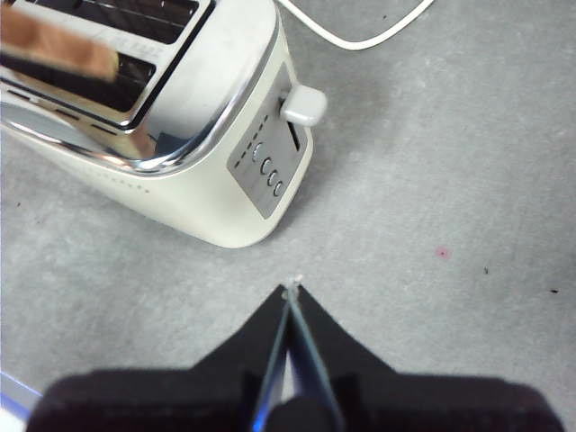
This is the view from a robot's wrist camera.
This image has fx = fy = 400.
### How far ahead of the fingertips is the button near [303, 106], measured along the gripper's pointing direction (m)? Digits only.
0.183

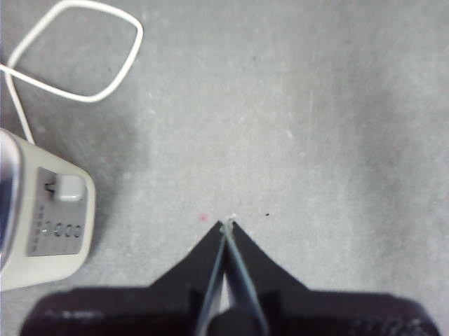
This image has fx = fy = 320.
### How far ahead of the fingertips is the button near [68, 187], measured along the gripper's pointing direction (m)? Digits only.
0.183

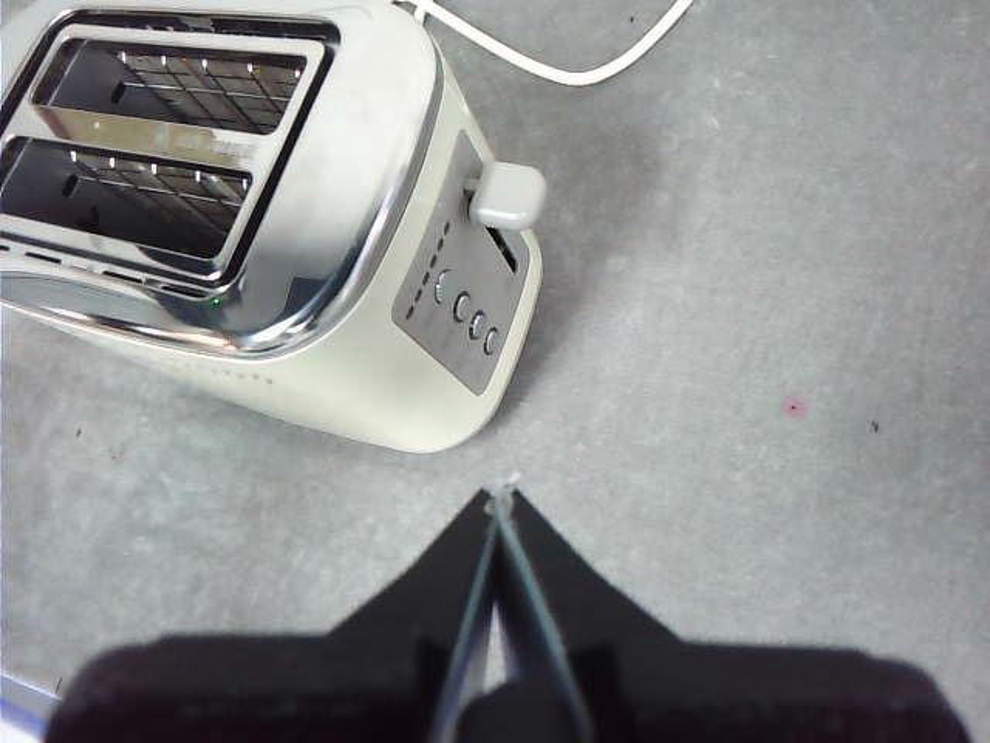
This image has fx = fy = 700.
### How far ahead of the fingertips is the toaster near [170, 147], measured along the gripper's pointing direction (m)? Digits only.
0.189

